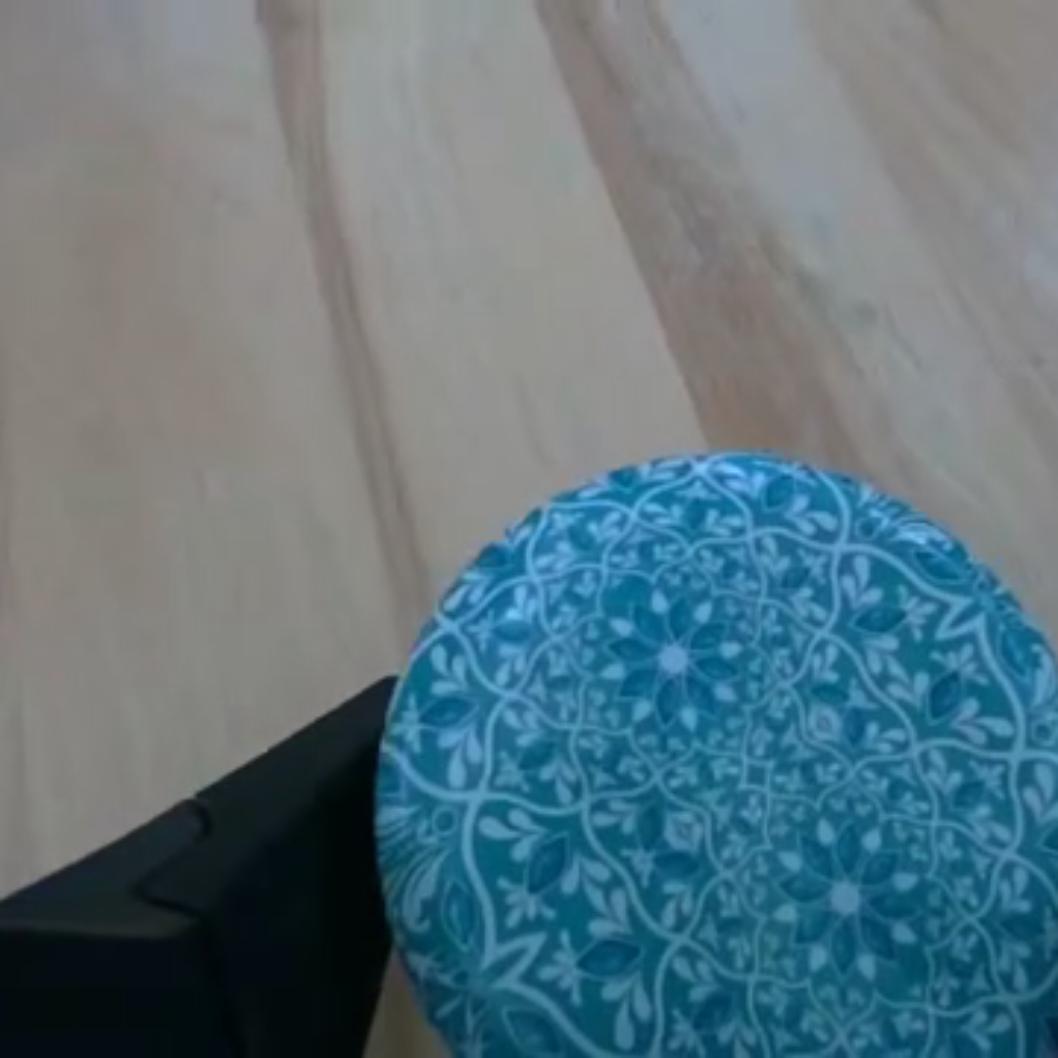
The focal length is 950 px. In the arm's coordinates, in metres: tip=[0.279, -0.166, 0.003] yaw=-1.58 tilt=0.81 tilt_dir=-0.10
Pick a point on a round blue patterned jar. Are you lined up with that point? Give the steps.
Round blue patterned jar: at (742, 747)
Spot straight below the gripper: (692, 704)
Gap right in the image ≈ -0.001 m
Gap up in the image ≈ -0.012 m
Image right, in the arm's axes = (cos(yaw), sin(yaw)) = (cos(-1.58), sin(-1.58)) = (-0.009, -1.000)
Image up, in the arm's axes = (-sin(yaw), cos(yaw)) = (1.000, -0.009)
Move = gap right · image right + gap up · image up = -0.001 · (-0.009, -1.000) + (-0.012) · (1.000, -0.009) = (-0.012, 0.001) m
Target = tip + move = (0.279, -0.166) + (-0.012, 0.001) = (0.267, -0.165) m
Length of the move = √((-0.012)² + 0.001²) = 0.012 m
Lined up (within 0.02 m)? 0.012 < 0.02, so yes
